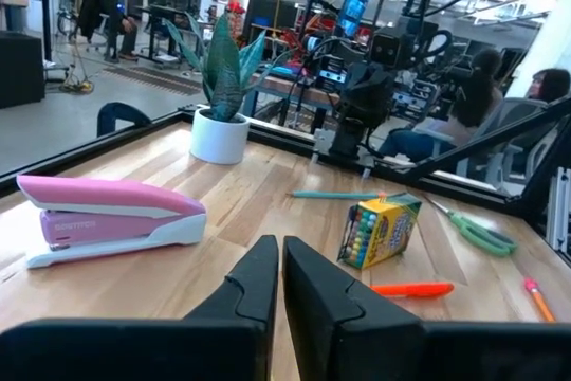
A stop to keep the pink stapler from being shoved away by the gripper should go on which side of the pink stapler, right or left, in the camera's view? Left.
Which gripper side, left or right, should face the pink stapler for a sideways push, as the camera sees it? Left.
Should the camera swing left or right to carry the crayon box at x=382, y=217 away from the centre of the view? Left.
